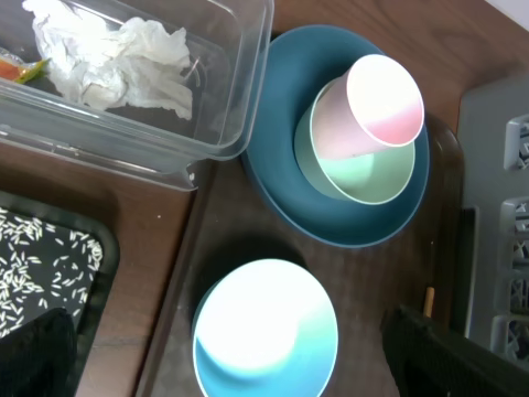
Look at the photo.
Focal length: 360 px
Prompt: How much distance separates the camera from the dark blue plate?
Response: 0.342 metres, roughly.

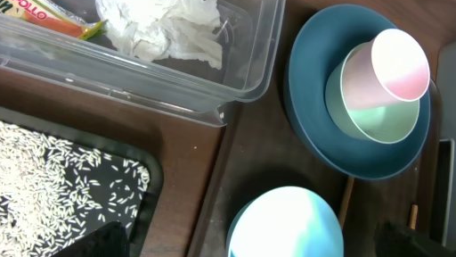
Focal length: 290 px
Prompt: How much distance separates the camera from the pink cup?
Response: 0.305 metres, roughly.

